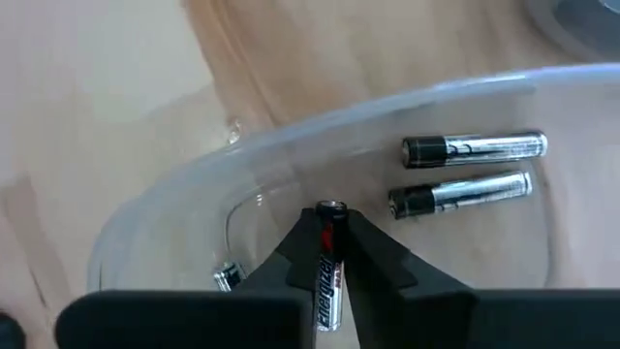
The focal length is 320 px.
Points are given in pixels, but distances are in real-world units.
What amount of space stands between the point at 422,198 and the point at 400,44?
51mm

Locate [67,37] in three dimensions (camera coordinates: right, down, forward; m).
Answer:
(-0.079, -0.045, 0.103)

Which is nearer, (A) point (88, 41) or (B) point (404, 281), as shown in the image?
(B) point (404, 281)

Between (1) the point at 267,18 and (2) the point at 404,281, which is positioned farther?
(1) the point at 267,18

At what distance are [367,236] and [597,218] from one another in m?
0.088

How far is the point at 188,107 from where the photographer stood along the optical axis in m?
0.106

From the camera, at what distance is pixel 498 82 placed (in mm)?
101

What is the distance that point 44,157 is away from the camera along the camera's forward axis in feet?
0.358

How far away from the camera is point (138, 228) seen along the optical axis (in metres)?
0.116

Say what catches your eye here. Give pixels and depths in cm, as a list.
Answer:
- container (290, 166): 11.1 cm
- battery (327, 276): 10.8 cm

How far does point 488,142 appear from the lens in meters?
0.101

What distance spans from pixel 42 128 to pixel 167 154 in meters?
0.044

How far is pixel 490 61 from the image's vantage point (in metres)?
0.101

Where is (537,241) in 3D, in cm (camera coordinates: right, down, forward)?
(8.1, 2.3, 11.0)

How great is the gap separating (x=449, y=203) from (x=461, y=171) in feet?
0.039

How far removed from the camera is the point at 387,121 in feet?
0.345

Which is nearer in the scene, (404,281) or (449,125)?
(404,281)

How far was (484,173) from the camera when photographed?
10.6cm
